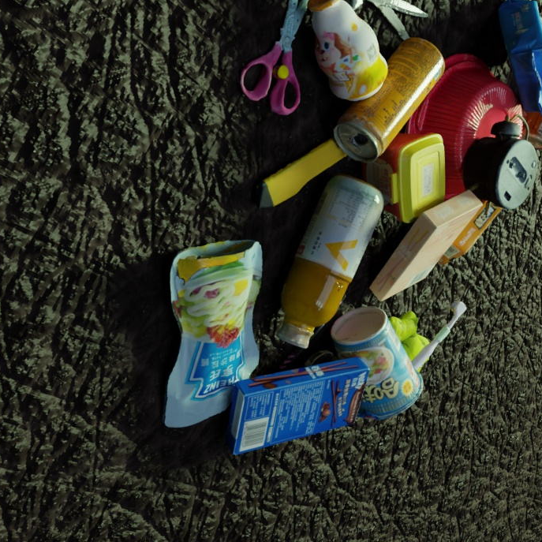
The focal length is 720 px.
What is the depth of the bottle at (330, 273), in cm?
78.4
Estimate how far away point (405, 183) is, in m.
0.78
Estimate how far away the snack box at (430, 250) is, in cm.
86.0
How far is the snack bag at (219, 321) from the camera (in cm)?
72.9
